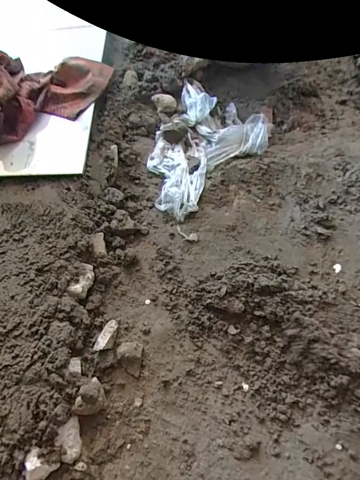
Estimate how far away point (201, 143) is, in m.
0.736
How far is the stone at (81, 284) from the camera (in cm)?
64.4
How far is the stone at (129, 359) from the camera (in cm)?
59.7
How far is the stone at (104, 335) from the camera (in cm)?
61.1
